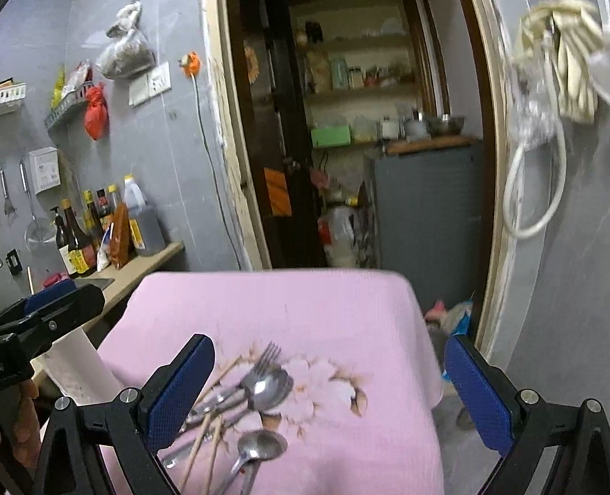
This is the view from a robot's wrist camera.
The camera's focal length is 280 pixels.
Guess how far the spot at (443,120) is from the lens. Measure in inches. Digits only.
37.3
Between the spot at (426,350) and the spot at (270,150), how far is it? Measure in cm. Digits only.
130.5
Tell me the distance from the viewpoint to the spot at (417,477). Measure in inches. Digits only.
5.7
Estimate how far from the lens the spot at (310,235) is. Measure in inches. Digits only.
61.1
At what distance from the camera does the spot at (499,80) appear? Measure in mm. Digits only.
446
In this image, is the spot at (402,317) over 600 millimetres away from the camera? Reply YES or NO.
NO
